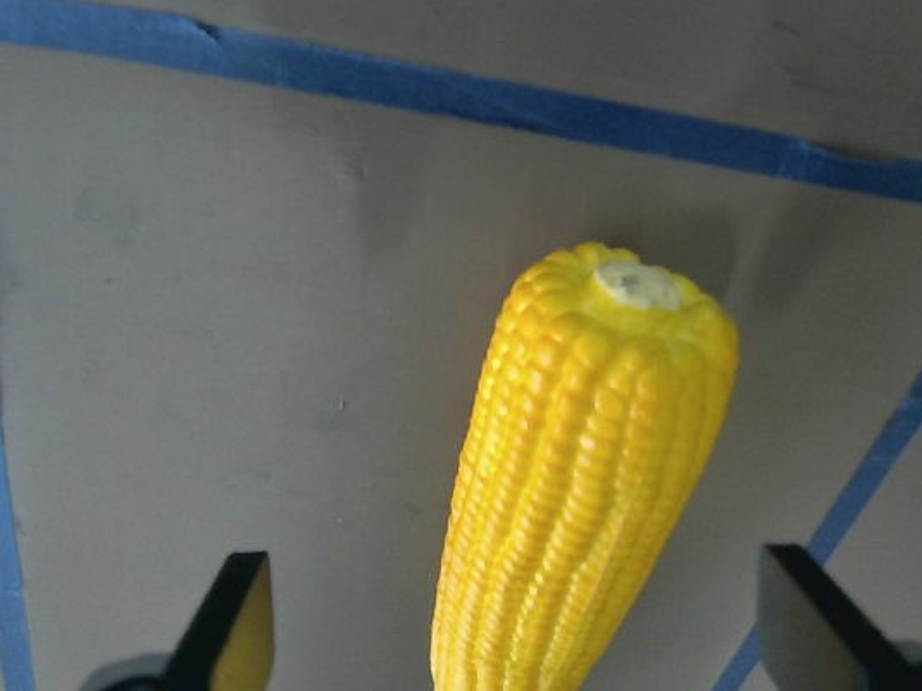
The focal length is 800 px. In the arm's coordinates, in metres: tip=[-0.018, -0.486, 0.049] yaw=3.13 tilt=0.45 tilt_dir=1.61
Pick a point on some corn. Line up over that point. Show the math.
Corn: at (607, 376)
Where the gripper would land: (501, 512)
Offset right in the picture ~ 0.020 m
Offset up in the picture ~ 0.038 m
Picture right, in the arm's axes = (cos(yaw), sin(yaw)) = (cos(3.13), sin(3.13)) = (-1.000, 0.012)
Picture up, in the arm's axes = (-sin(yaw), cos(yaw)) = (-0.012, -1.000)
Move = offset right * picture right + offset up * picture up = 0.020 * (-1.000, 0.012) + 0.038 * (-0.012, -1.000) = (-0.020, -0.038) m
Target = tip + move = (-0.018, -0.486) + (-0.020, -0.038) = (-0.038, -0.524) m
Length of the move = sqrt((-0.020)**2 + (-0.038)**2) = 0.043 m
Lined up before moving (within 0.02 m)? 0.043 >= 0.02, so no
